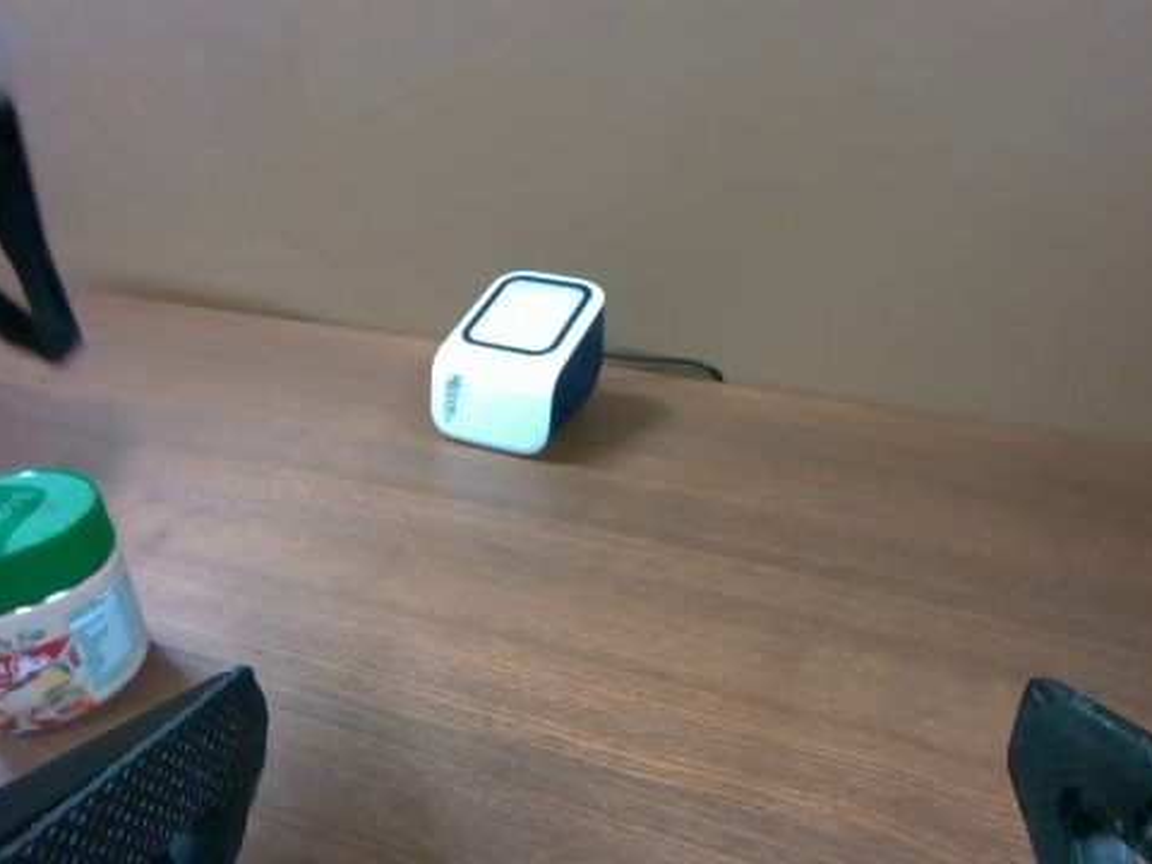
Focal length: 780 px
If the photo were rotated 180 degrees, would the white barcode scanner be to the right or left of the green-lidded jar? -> left
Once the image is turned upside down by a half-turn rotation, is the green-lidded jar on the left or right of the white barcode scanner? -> right
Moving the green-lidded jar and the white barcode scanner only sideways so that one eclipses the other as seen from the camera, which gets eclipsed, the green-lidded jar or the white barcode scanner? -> the white barcode scanner
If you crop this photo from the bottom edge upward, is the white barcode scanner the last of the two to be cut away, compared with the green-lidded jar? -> yes
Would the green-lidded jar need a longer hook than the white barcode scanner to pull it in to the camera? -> no
